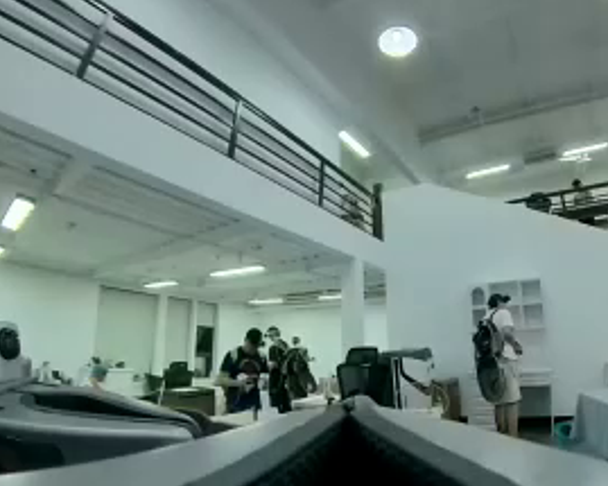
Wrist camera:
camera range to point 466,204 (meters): 5.03
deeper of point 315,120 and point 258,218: point 315,120
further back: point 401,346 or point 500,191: point 500,191
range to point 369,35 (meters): 5.58
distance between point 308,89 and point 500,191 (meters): 7.04
